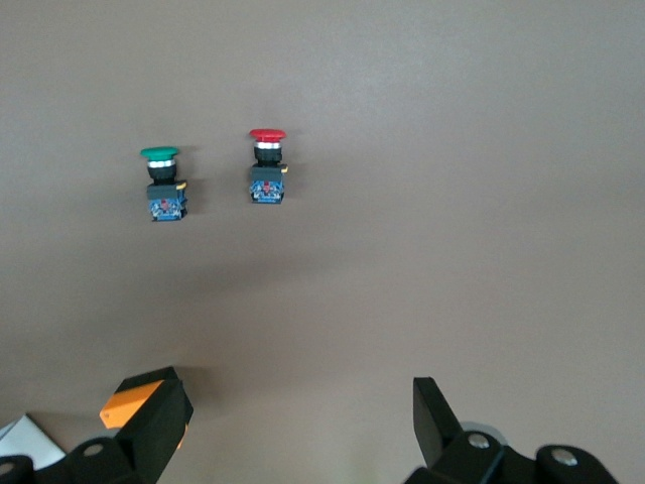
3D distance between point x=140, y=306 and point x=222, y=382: 14.9 cm
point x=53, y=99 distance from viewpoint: 41.0 cm
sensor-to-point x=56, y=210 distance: 44.5 cm
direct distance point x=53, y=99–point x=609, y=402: 82.3 cm
